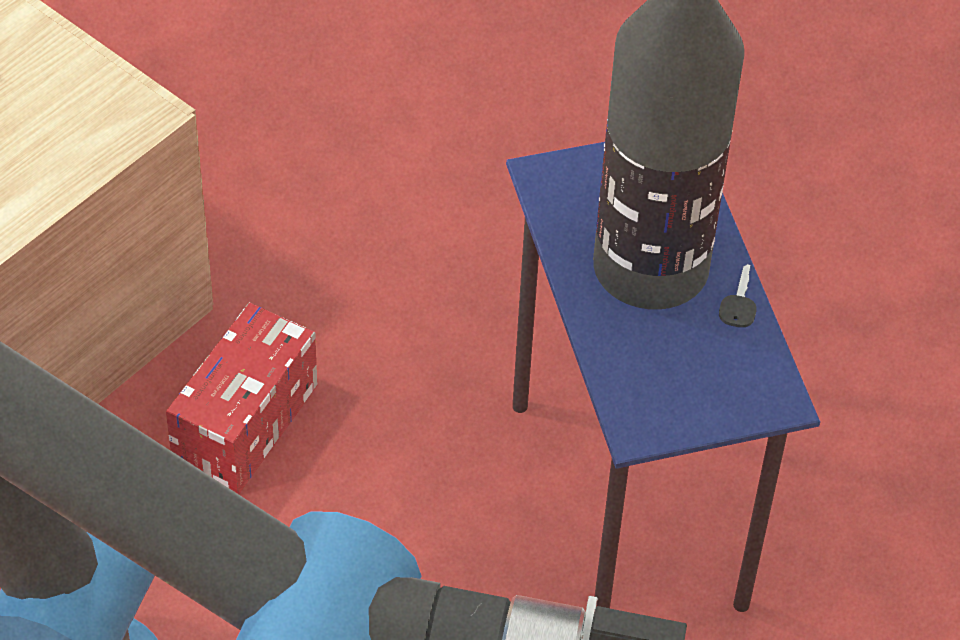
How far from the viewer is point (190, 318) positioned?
2.176m

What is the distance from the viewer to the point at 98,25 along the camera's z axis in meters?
2.407

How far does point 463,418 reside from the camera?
83.98 inches

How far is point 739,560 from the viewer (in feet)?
6.735

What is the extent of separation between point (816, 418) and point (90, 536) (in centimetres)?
53.6

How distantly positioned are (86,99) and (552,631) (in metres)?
0.665

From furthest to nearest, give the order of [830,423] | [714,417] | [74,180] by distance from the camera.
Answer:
[830,423] > [74,180] > [714,417]

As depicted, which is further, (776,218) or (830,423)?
(776,218)

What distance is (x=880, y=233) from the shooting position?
7.460ft

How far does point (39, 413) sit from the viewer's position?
63.17 inches

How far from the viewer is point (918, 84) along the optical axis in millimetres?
2390

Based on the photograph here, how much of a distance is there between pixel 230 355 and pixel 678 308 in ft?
1.401

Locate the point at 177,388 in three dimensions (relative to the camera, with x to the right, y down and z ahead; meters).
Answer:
(-0.262, 0.059, 2.144)

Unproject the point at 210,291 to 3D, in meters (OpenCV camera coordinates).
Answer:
(-0.237, -0.025, 2.177)

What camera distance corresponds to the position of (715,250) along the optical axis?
1872 millimetres

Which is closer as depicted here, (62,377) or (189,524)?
(189,524)

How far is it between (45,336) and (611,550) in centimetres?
49.4
